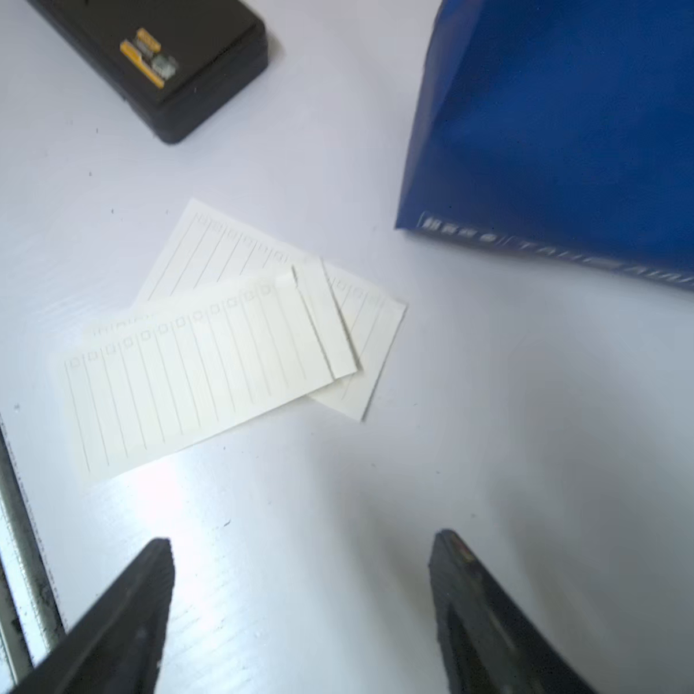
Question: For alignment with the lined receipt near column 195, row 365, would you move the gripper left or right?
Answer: left

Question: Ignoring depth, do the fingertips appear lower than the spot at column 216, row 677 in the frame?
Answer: no

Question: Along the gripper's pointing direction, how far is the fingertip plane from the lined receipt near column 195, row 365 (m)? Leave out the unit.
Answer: 0.117

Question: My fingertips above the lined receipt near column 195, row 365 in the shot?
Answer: no

